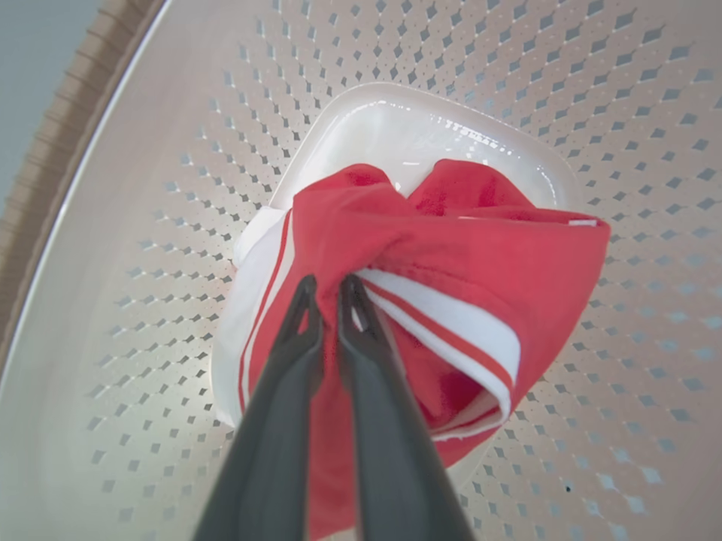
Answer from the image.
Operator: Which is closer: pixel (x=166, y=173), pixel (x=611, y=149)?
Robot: That would be pixel (x=166, y=173).
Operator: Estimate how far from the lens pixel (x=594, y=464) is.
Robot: Close to 15.9 centimetres.
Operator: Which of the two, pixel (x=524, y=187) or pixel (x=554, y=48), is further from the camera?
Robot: Pixel (x=524, y=187), I'd say.
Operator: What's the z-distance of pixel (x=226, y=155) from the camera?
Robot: 18.1 centimetres.
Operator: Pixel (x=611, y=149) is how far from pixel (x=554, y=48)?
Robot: approx 6.2 centimetres
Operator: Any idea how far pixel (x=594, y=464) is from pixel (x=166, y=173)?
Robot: Around 21.9 centimetres, point to point.
